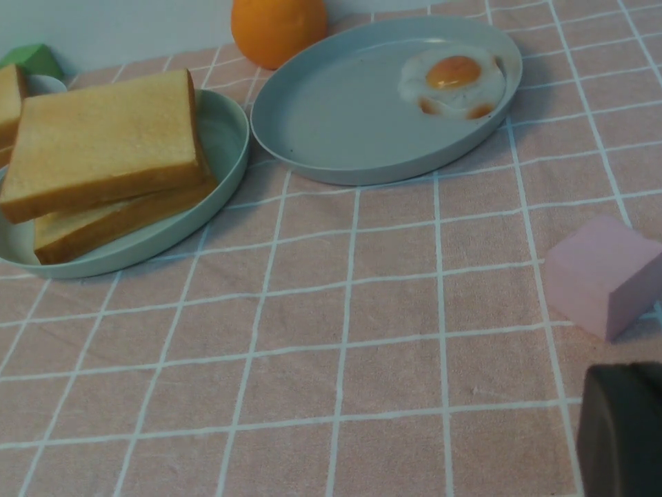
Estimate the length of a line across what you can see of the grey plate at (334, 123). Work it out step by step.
Actual size ≈ 18.4 cm
Opposite edges: (254, 134), (521, 68)
Size in pixels = √((521 - 254)² + (134 - 68)²) = 275 px
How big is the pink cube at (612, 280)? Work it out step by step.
Actual size ≈ 5.1 cm
Opposite edges: (552, 248), (654, 303)
Size in pixels = √((654 - 552)² + (303 - 248)²) = 116 px
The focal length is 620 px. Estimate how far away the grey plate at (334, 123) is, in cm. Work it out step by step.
Distance from the camera = focal length · actual size / size in pixels = 620 · 18.4 / 275 = 41.5 cm
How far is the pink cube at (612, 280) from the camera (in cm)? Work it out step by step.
Distance from the camera = focal length · actual size / size in pixels = 620 · 5.1 / 116 = 27.3 cm
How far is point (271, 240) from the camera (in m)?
0.365
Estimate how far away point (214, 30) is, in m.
0.570
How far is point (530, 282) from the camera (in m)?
0.300
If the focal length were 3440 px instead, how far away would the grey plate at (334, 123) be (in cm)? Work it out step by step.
Distance from the camera = focal length · actual size / size in pixels = 3440 · 18.4 / 275 = 230.2 cm
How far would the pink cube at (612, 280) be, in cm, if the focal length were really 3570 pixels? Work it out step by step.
Distance from the camera = focal length · actual size / size in pixels = 3570 · 5.1 / 116 = 157.0 cm
